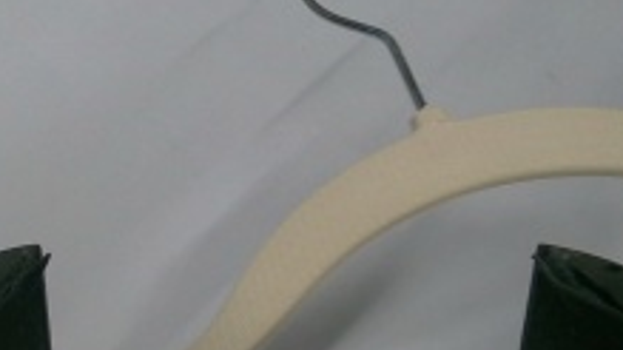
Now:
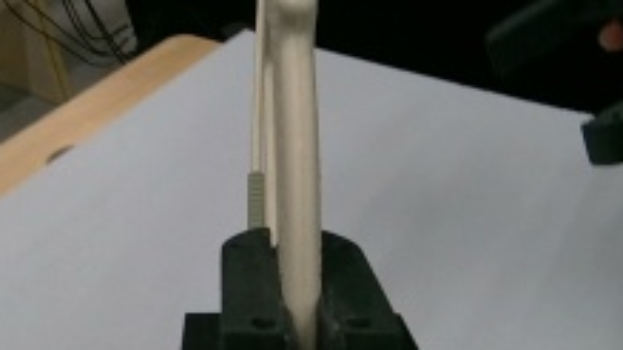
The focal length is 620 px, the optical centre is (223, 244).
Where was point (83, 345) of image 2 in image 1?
out of view
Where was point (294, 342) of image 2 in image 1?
on the gripper
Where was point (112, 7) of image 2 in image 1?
out of view
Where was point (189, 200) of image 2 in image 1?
[309, 37]
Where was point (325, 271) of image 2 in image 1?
on the gripper
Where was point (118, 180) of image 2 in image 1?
out of view
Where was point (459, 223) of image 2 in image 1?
out of view
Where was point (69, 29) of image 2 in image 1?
out of view
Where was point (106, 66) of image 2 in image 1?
out of view
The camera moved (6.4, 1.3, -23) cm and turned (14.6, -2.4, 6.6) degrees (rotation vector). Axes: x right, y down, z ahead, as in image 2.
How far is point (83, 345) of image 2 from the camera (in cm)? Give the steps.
Match in image 1: out of view, so can't triangulate
Depth by eye ≈ 38.8 cm
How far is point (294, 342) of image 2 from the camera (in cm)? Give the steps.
Match in image 1: it moves with the camera, so can't triangulate
Depth by eye ≈ 8.5 cm
